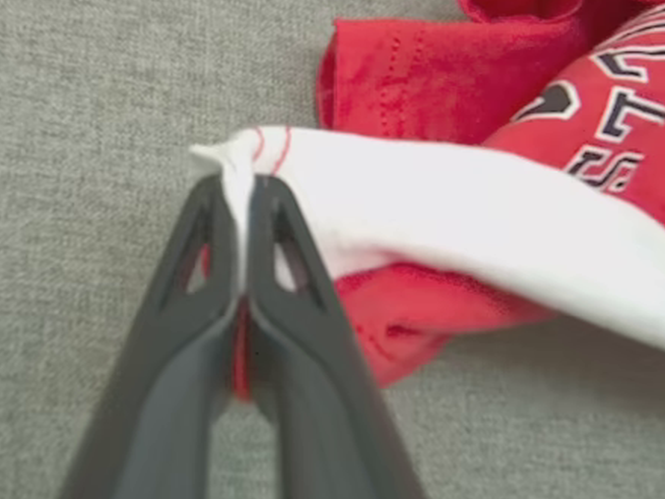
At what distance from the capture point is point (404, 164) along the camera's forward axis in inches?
4.81

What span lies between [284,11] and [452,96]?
0.042 m

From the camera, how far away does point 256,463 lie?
5.42 inches

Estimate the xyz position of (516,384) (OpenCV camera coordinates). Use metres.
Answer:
(0.037, 0.027, 0.163)

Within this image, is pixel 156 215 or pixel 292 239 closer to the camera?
pixel 292 239

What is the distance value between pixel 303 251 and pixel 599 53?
0.093 m

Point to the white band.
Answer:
(612, 259)

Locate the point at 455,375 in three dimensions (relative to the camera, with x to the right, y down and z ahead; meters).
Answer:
(0.024, 0.025, 0.158)

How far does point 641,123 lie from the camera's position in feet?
0.495

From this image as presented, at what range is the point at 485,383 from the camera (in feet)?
0.526

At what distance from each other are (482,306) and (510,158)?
26mm

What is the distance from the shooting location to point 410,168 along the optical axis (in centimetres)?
12.2

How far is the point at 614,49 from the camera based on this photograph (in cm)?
15.3

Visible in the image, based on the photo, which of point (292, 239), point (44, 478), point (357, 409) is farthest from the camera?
point (44, 478)

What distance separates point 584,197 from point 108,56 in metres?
0.094

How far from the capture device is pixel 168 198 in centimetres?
14.1

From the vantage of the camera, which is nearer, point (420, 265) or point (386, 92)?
point (420, 265)

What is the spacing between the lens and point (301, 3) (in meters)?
0.168
